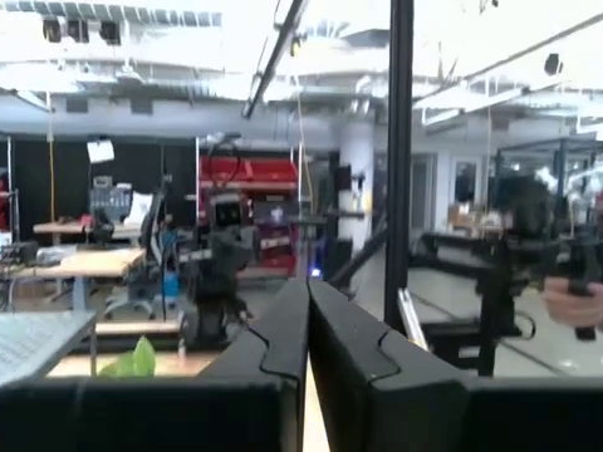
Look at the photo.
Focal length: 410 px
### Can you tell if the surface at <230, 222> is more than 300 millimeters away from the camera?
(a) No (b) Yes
b

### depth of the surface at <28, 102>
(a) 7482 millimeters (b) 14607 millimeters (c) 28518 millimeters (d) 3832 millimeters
d

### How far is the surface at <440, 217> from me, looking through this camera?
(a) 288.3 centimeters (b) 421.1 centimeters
b

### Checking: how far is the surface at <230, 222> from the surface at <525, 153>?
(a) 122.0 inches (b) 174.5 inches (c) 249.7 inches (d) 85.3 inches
b

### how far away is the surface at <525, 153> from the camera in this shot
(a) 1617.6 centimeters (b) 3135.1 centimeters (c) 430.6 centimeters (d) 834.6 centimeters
c

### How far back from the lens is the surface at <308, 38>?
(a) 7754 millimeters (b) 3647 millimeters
b

